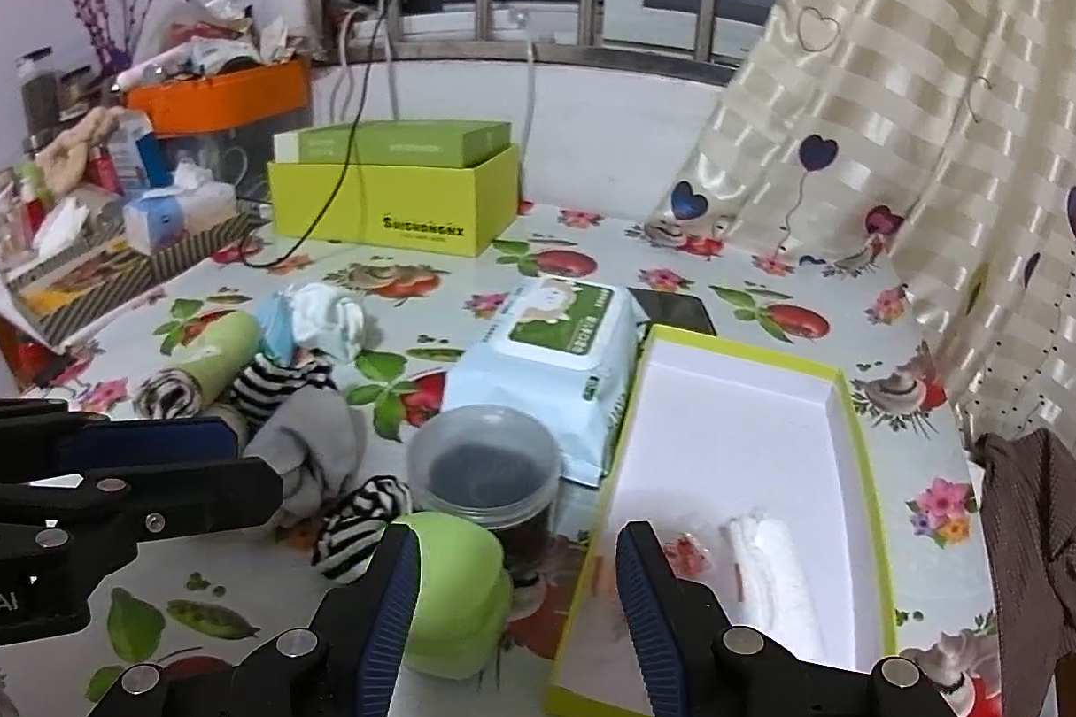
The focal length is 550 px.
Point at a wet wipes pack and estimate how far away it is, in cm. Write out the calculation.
Pixel: (557, 351)
Edges: (466, 351), (627, 392)
Size in the image = sqrt((627 - 466)**2 + (392 - 351)**2) = 166 px
Physical size ~ 9.5 cm
Depth = focal length * physical size / size in the image = 550 * 9.5 / 166 = 31.5 cm
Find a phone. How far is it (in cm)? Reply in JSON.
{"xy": [685, 312], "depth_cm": 46.2}
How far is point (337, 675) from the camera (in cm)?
7.2
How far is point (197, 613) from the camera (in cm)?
22.8
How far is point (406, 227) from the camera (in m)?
0.56
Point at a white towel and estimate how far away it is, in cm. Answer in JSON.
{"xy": [773, 579], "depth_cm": 22.3}
